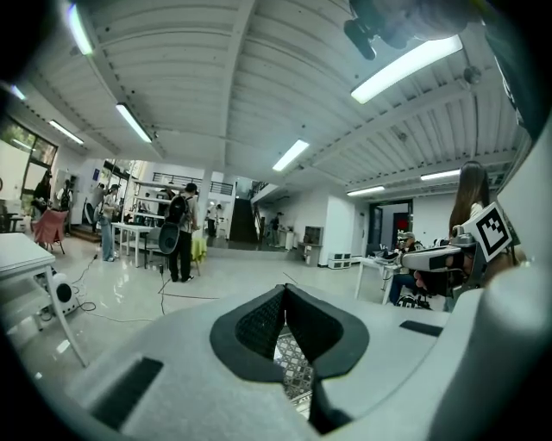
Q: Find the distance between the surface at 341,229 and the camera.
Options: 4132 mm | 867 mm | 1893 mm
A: 4132 mm
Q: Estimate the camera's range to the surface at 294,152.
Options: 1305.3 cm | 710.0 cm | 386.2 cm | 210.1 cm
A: 210.1 cm
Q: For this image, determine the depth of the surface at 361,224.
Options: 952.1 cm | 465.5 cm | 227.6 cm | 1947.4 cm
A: 465.5 cm
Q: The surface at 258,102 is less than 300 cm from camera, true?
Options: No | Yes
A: Yes
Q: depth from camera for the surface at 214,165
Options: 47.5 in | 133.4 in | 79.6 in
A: 133.4 in
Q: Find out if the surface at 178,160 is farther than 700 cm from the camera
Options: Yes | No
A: No
